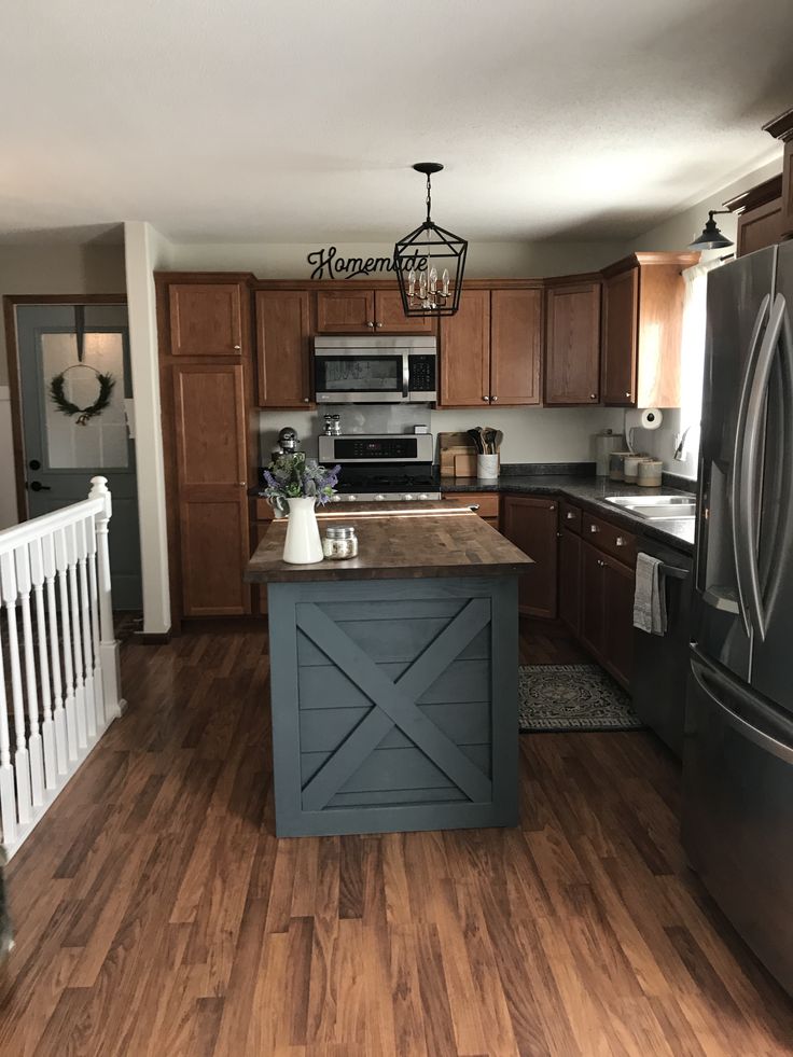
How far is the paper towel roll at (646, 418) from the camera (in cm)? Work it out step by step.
Edges: (625, 419), (663, 419)
Physical span ≈ 21.9 cm
Span in the image = 663 − 625 = 38 px
Focal length ≈ 870 px
Distance = focal length × physical span / span in the image = 870 × 21.9 / 38 = 501.4 cm
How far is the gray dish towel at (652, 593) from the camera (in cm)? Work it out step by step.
Edges: (650, 555), (650, 634)
Physical span ≈ 31.2 cm
Span in the image = 634 − 555 = 79 px
Distance = focal length × physical span / span in the image = 870 × 31.2 / 79 = 343.6 cm
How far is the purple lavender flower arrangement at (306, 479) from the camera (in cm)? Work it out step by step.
Edges: (263, 477), (338, 477)
Physical span ≈ 24.5 cm
Span in the image = 338 − 263 = 75 px
Distance = focal length × physical span / span in the image = 870 × 24.5 / 75 = 284.2 cm
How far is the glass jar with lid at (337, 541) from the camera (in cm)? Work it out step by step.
Edges: (322, 543), (358, 543)
Physical span ≈ 12.0 cm
Span in the image = 358 − 322 = 36 px
Distance = focal length × physical span / span in the image = 870 × 12.0 / 36 = 290.0 cm
